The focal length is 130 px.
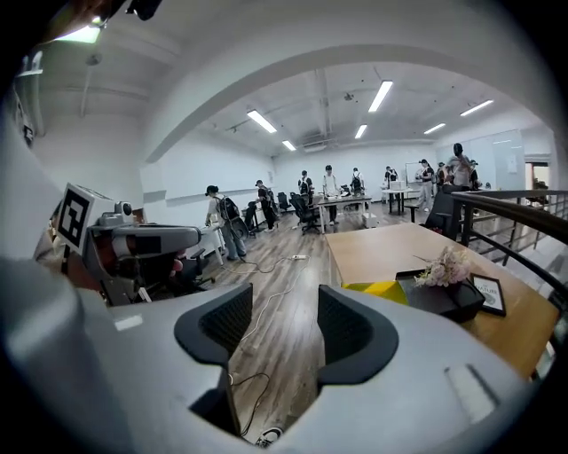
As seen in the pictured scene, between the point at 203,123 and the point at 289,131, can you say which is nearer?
the point at 203,123

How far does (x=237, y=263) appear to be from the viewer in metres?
2.55

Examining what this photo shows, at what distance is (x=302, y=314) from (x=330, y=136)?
21.407 feet

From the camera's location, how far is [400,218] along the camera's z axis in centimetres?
314.3

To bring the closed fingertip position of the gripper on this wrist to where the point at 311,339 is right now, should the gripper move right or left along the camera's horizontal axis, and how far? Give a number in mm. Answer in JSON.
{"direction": "right", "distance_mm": 247}

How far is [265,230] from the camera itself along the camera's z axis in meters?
4.66

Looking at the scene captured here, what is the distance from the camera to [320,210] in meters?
3.08

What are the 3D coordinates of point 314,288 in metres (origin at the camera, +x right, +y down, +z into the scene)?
(0.394, 0.820, 1.545)

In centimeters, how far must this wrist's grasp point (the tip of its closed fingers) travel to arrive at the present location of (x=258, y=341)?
133.4

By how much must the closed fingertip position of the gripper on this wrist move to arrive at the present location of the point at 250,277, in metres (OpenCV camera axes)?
(-0.509, 0.819, 1.923)

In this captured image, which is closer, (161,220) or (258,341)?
(258,341)

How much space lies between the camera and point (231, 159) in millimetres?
3943

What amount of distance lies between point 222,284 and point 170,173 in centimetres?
243.5

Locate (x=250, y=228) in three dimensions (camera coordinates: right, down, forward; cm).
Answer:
(-94.1, 16.2, 384.9)

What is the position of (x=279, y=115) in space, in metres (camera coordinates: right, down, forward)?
(-0.113, -3.204, 3.381)

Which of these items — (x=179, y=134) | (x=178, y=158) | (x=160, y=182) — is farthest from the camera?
(x=178, y=158)

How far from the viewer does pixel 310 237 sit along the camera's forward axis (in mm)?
3269

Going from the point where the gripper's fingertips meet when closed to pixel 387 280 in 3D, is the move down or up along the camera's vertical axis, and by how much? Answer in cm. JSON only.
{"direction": "down", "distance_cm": 18.1}

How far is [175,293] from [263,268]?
1498mm

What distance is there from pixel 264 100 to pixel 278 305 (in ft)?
13.24

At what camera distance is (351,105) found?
3129 millimetres

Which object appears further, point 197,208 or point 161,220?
point 197,208

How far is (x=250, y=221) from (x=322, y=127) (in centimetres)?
447.2

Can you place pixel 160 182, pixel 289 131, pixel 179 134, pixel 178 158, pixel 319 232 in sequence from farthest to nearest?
1. pixel 289 131
2. pixel 319 232
3. pixel 178 158
4. pixel 160 182
5. pixel 179 134

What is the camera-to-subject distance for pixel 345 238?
0.92m

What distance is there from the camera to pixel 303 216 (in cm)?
352.1

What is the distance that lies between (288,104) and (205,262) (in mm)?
4021
